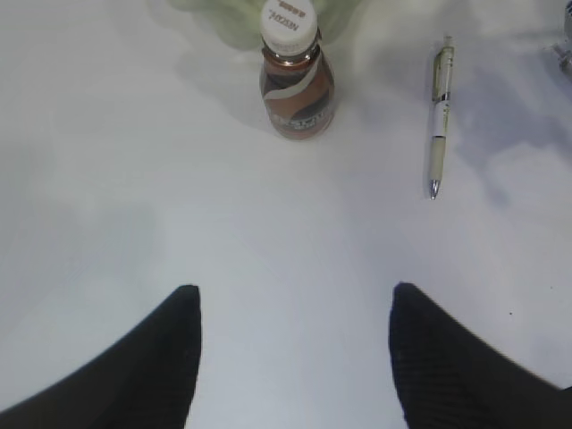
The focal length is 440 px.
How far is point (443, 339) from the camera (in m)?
0.088
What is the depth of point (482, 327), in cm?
36.9
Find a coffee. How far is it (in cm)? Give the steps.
Pixel: (295, 90)
Edge pixels: (261, 70), (331, 70)
Apparent span = 331 - 261 = 70 px
Physical span ≈ 5.1 cm
Depth = focal length · physical span / apparent span = 440 · 5.1 / 70 = 32.1 cm
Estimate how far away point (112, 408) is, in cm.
6.6
